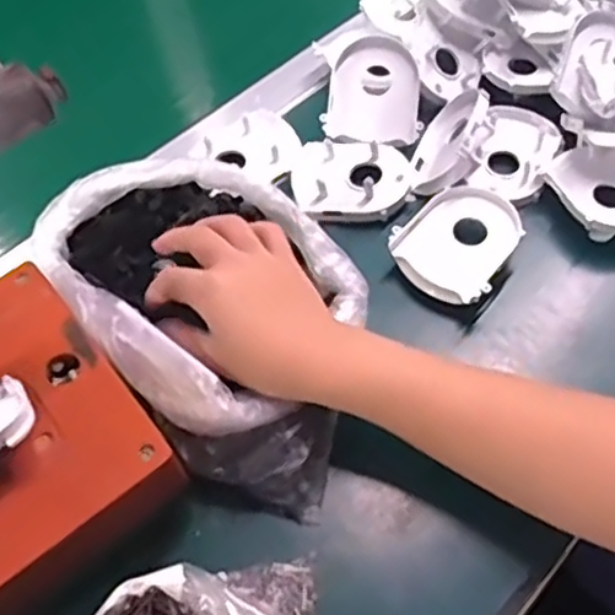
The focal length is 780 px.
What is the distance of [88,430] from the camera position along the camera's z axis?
41.1 cm

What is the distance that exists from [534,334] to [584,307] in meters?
0.041

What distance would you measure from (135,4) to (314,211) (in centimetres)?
68.5

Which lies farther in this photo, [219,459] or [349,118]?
[349,118]

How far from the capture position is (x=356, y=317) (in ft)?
1.581

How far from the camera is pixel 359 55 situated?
0.564m

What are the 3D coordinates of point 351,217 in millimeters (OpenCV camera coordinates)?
(31, -62, 534)

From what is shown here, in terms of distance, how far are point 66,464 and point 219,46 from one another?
836mm

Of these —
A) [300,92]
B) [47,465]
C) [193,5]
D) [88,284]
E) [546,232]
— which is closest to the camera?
[47,465]

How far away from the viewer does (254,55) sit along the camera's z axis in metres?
1.104

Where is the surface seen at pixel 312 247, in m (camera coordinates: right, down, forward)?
(0.004, -0.040, 0.515)

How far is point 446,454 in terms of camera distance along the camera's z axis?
0.417 metres

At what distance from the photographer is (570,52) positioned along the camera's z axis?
0.542m

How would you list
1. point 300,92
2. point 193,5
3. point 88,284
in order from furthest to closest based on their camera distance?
point 193,5
point 300,92
point 88,284

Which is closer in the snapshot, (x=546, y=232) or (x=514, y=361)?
(x=514, y=361)

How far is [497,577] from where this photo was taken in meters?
0.426

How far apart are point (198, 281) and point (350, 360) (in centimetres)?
9.3

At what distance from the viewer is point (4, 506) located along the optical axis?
0.389m

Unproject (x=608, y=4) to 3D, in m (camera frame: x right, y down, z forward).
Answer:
(0.226, -0.228, 0.550)

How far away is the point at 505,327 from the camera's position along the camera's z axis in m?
0.494

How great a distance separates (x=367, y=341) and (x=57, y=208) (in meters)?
0.216

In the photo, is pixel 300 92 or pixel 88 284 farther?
pixel 300 92

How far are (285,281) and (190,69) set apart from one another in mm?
796
